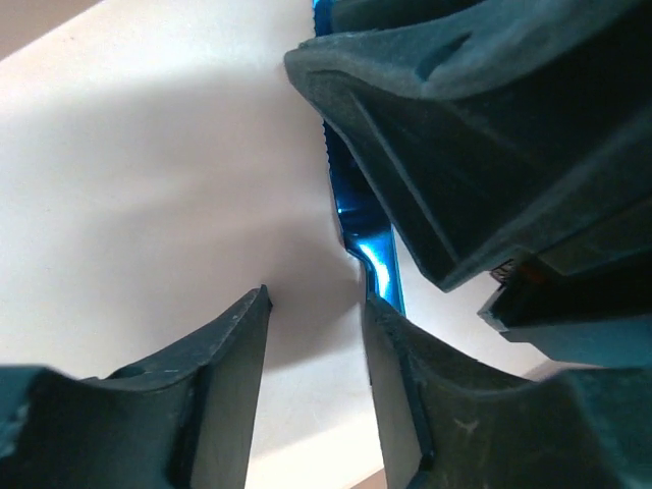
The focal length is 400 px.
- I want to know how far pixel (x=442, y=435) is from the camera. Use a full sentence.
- From where the picture was taken, pixel (x=442, y=435) is about 6.0 cm away.
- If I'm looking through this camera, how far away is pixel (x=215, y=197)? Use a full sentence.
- The camera is separated from pixel (x=215, y=197) by 13.7 cm.
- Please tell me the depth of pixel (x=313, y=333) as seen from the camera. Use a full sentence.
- Judging by eye, pixel (x=313, y=333) is 15.6 cm from the camera.
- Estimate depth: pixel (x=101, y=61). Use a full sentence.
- Pixel (x=101, y=61) has a depth from the camera of 12.1 cm.
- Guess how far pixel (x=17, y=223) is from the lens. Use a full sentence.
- In camera coordinates, pixel (x=17, y=223) has a depth of 12.8 cm.
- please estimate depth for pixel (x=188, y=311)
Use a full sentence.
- Along the camera's viewing axis, pixel (x=188, y=311) is 14.5 cm out.
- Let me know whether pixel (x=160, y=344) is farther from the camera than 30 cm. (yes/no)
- No
